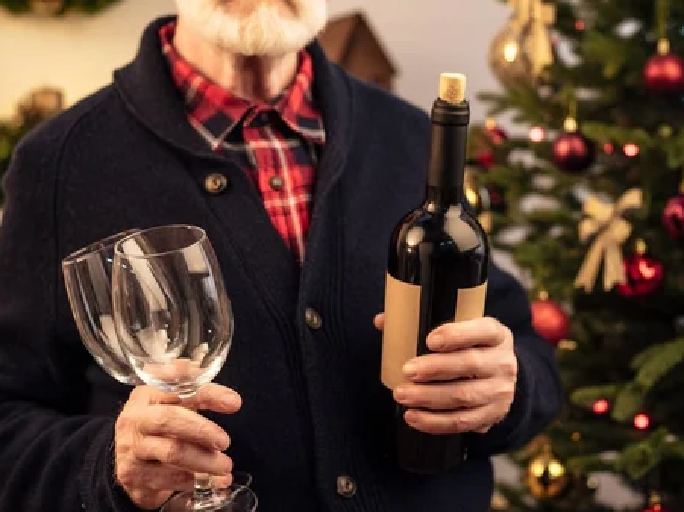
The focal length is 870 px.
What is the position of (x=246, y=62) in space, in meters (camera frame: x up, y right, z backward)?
(0.23, -0.11, -1.03)

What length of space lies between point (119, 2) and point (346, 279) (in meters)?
1.39

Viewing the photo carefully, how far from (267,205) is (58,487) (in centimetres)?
38

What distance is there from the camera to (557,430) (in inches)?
65.1

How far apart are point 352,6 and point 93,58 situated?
0.75 meters

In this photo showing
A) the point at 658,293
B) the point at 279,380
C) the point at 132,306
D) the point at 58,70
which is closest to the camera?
the point at 132,306

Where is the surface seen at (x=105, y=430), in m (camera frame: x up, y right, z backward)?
(-0.17, -0.23, -0.85)

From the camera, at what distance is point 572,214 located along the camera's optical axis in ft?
5.43

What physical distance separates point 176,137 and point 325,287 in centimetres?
24

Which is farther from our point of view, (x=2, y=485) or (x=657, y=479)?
(x=657, y=479)

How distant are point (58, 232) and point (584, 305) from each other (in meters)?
1.04

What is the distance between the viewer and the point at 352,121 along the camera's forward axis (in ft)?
3.53

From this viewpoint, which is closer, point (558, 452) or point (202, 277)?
point (202, 277)

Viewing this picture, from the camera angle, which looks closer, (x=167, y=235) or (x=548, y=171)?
(x=167, y=235)

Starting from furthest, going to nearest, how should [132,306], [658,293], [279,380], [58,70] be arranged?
1. [58,70]
2. [658,293]
3. [279,380]
4. [132,306]

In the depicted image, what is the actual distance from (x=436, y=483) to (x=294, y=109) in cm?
47

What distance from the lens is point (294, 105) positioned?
1055mm

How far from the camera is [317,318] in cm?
94

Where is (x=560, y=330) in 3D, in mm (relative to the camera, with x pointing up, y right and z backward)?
(-135, 393, -1566)

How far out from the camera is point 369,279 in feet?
3.31

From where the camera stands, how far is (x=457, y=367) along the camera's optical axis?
802 mm

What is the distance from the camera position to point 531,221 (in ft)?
5.55

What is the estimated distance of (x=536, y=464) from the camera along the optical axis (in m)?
1.73
